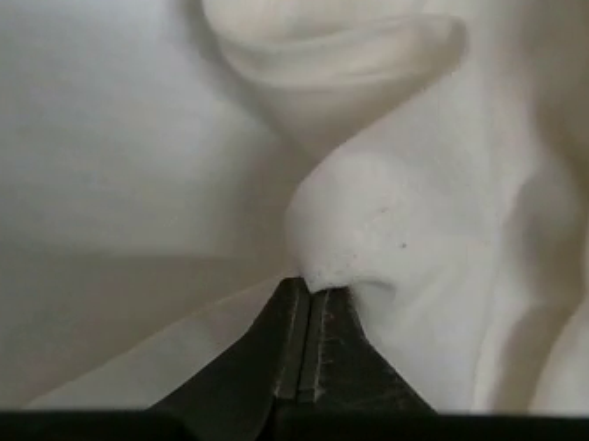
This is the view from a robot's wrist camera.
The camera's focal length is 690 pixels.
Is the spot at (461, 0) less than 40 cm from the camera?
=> Yes
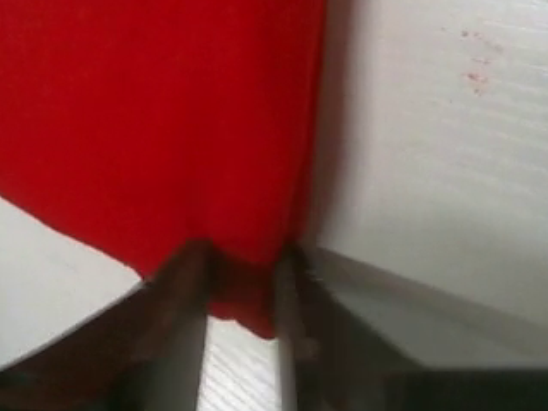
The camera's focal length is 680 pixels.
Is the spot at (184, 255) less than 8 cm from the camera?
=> No
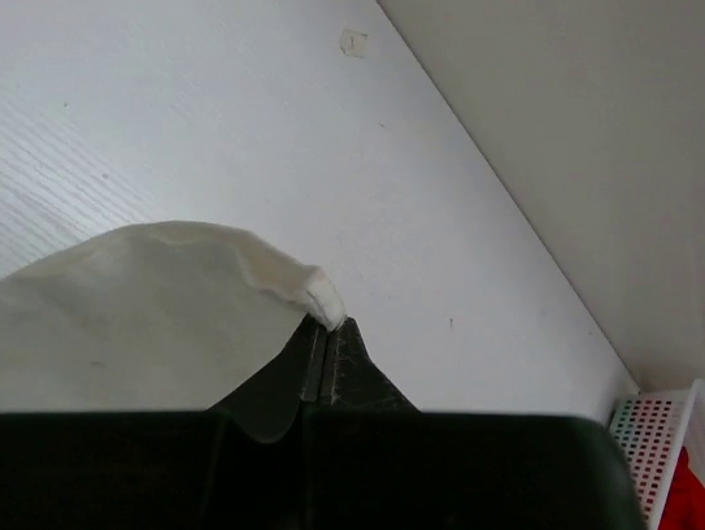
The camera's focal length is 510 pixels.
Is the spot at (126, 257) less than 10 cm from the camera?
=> No
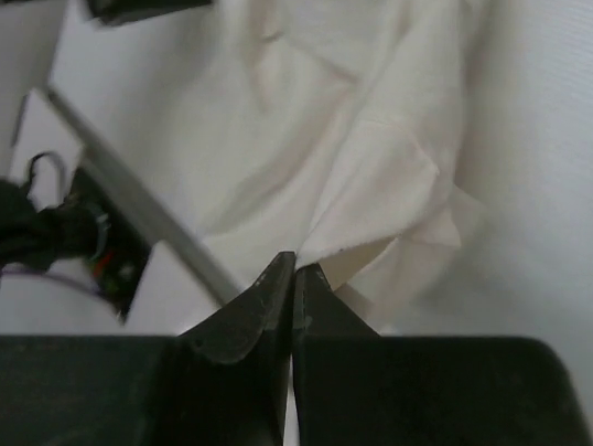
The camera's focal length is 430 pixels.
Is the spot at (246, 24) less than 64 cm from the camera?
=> Yes
